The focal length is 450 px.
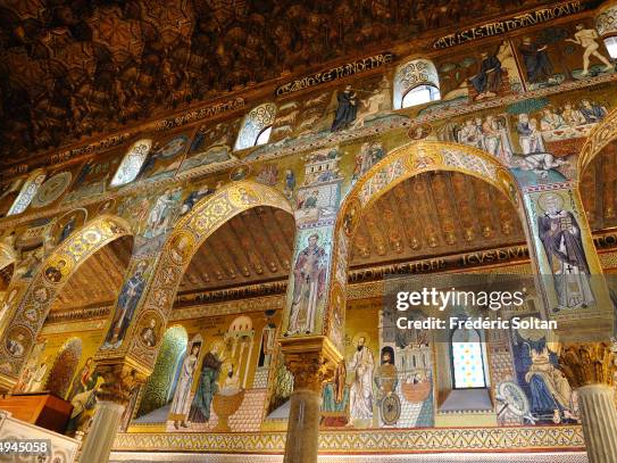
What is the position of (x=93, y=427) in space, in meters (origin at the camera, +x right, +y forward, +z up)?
(-3.07, 6.57, -2.80)

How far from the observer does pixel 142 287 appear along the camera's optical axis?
7.72 meters

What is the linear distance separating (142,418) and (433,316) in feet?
24.9

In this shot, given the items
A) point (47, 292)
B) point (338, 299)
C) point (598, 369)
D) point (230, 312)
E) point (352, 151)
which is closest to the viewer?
point (598, 369)

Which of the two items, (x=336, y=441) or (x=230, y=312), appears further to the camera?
(x=230, y=312)

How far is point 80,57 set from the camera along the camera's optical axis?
1137 centimetres

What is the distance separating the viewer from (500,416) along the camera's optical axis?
799cm

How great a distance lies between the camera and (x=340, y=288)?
656 centimetres

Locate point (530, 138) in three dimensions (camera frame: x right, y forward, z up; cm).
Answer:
(310, 625, 130)

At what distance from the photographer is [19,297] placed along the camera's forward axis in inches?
346

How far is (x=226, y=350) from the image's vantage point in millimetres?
11481

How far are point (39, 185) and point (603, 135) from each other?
12.0 m

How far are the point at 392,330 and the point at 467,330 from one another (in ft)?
5.13

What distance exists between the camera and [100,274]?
13346 millimetres

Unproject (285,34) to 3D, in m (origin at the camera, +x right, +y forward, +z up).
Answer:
(-0.50, 10.12, 4.38)

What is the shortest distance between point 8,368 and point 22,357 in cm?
30

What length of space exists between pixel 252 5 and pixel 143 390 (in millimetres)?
9956

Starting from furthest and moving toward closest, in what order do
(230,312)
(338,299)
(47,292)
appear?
(230,312) > (47,292) > (338,299)

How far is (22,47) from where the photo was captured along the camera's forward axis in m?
11.4

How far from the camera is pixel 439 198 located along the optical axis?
962cm

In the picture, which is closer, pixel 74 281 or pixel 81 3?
pixel 81 3

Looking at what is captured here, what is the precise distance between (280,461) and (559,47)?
9.22m
